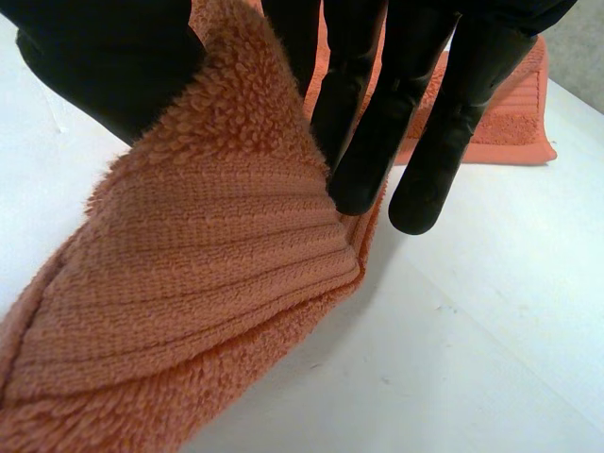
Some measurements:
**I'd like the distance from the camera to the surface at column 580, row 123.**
46.1 cm

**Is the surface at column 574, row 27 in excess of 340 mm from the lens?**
yep

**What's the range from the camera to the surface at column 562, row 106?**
47.7 cm

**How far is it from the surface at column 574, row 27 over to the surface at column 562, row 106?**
12.6 cm

